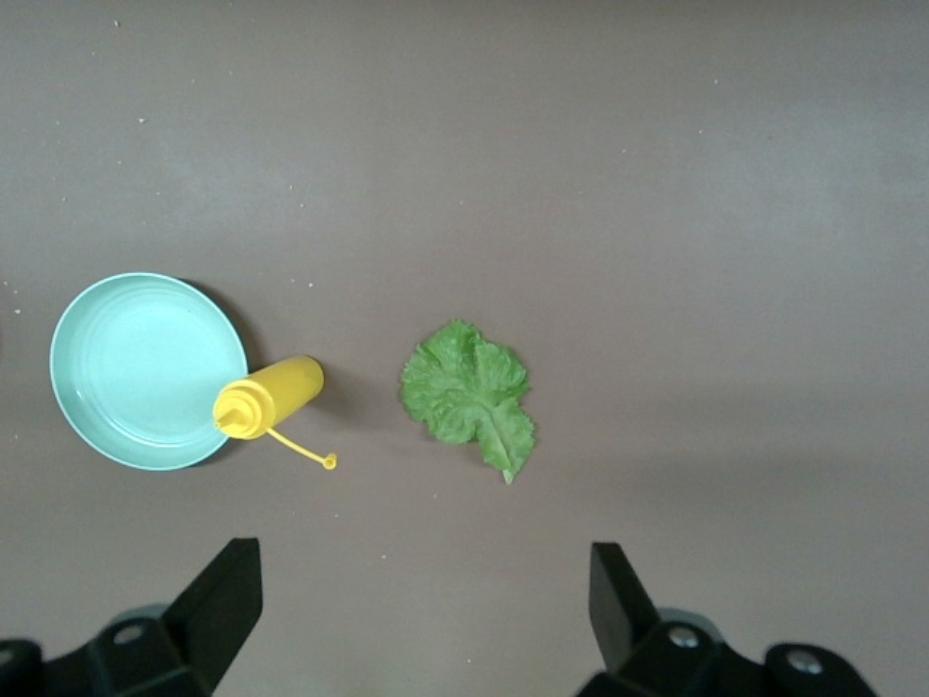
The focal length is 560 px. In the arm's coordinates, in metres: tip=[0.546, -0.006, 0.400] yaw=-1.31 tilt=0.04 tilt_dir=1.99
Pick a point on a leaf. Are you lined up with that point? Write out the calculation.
Leaf: at (462, 384)
Spot straight below the gripper: (469, 363)
Error right in the image ≈ -0.006 m
Error up in the image ≈ -0.020 m
Image right, in the arm's axes = (cos(yaw), sin(yaw)) = (cos(-1.31), sin(-1.31)) = (0.258, -0.966)
Image up, in the arm's axes = (-sin(yaw), cos(yaw)) = (0.966, 0.258)
Move = error right · image right + error up · image up = -0.006 · (0.258, -0.966) + (-0.020) · (0.966, 0.258) = (-0.021, 0.001) m
Goal = tip + move = (0.546, -0.006) + (-0.021, 0.001) = (0.525, -0.005) m
Length of the move = √((-0.021)² + 0.001²) = 0.021 m
Lined up (within 0.02 m)? 0.021 ≥ 0.02, so no
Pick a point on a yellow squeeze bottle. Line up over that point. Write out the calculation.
Yellow squeeze bottle: at (259, 400)
Spot straight below the gripper: (469, 363)
Error right in the image ≈ -0.153 m
Error up in the image ≈ -0.006 m
Image right, in the arm's axes = (cos(yaw), sin(yaw)) = (cos(-1.31), sin(-1.31)) = (0.258, -0.966)
Image up, in the arm's axes = (-sin(yaw), cos(yaw)) = (0.966, 0.258)
Move = error right · image right + error up · image up = -0.153 · (0.258, -0.966) + (-0.006) · (0.966, 0.258) = (-0.045, 0.146) m
Goal = tip + move = (0.546, -0.006) + (-0.045, 0.146) = (0.501, 0.140) m
Length of the move = √((-0.045)² + 0.146²) = 0.153 m
Lined up before moving (within 0.02 m)? 0.153 ≥ 0.02, so no
